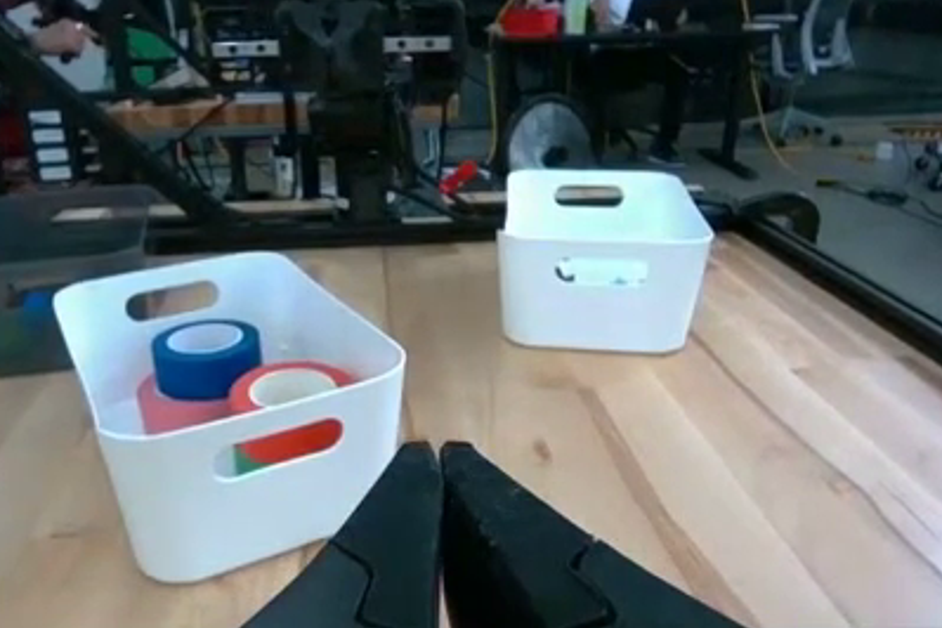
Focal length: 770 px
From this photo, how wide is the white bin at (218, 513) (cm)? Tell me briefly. To fit around the white bin at (218, 513), the fingers should spread 13.7 cm.
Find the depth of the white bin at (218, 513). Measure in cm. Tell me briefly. Along the camera's viewing axis, the white bin at (218, 513) is 31.9 cm out.
